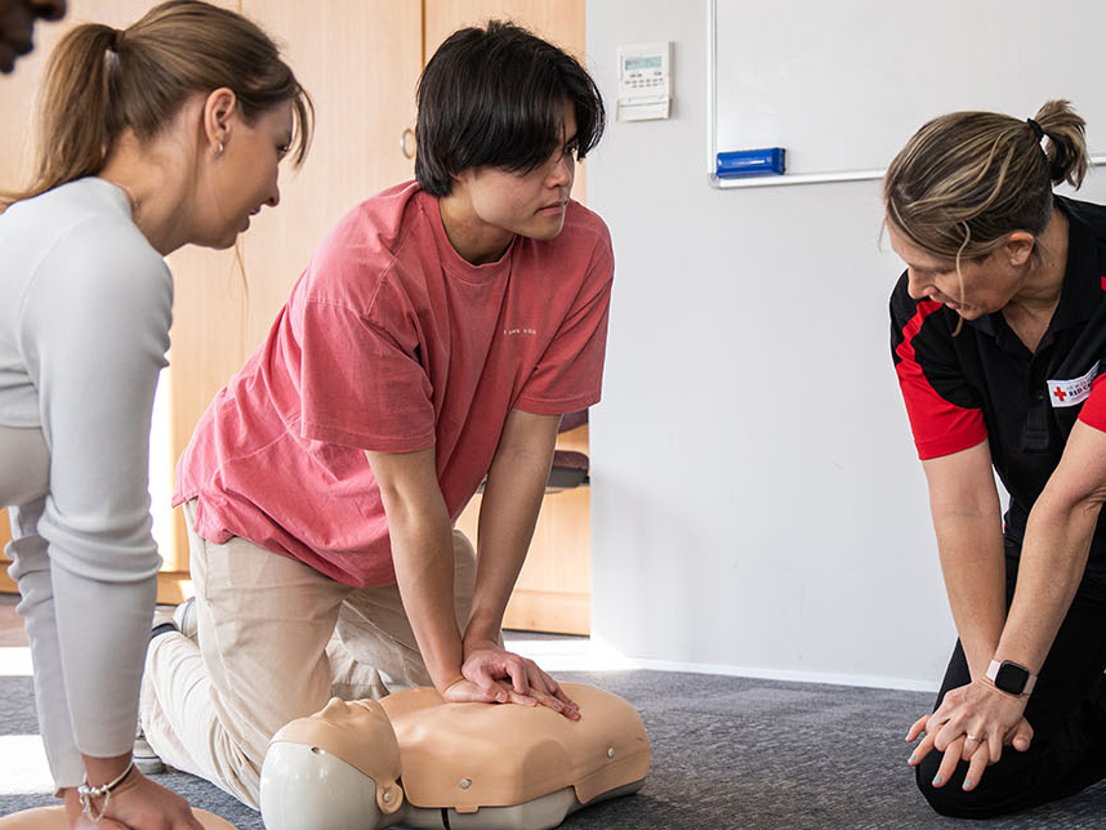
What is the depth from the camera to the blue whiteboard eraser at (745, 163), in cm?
279.1
